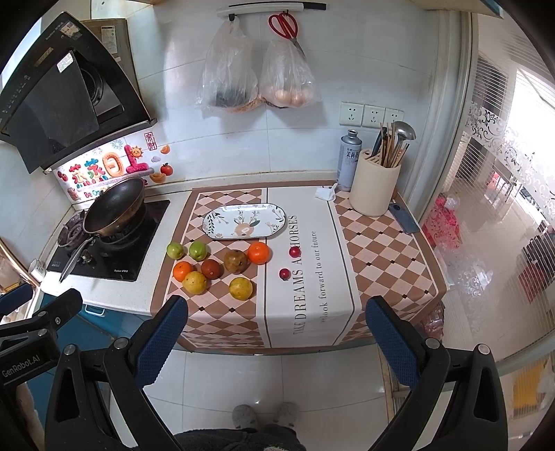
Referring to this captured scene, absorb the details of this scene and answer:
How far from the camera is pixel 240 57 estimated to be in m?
0.438

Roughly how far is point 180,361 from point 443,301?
62.56 inches

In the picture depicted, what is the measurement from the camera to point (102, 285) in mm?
556

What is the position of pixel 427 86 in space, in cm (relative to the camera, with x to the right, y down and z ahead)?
(58.2, -57.3, 51.0)

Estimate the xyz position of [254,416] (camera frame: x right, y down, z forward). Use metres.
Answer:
(-0.114, 0.936, 0.811)

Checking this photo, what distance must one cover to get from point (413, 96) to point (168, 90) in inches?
35.50

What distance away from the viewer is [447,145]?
0.533 m

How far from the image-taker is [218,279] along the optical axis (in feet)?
1.895

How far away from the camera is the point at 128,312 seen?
52.1 centimetres

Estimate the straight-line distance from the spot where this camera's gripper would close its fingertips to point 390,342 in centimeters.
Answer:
7.3

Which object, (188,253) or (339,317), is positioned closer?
(339,317)

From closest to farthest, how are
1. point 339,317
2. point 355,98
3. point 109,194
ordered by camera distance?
1. point 339,317
2. point 355,98
3. point 109,194

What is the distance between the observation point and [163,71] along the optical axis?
49.3 cm

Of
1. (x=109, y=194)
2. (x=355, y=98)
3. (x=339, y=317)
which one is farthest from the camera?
(x=109, y=194)

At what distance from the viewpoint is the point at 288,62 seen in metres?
0.463

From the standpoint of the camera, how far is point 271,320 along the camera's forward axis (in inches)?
20.02

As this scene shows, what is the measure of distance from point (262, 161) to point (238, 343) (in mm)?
681

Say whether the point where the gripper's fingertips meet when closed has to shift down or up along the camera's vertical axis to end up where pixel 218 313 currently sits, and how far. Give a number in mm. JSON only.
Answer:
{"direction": "down", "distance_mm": 161}

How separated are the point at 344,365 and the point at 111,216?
1402 mm

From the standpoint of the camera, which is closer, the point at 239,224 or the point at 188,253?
the point at 188,253

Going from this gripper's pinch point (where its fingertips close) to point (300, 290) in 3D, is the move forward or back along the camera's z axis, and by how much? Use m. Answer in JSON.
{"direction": "forward", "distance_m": 0.415}

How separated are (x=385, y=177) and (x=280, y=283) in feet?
1.489

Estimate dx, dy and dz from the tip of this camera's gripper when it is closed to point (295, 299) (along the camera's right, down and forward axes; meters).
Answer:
(0.047, 0.125, 0.399)

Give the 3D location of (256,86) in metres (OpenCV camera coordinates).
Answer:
(-0.060, -0.459, 0.541)

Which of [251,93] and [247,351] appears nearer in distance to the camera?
[251,93]

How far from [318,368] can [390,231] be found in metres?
0.868

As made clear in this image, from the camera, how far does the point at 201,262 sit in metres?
0.620
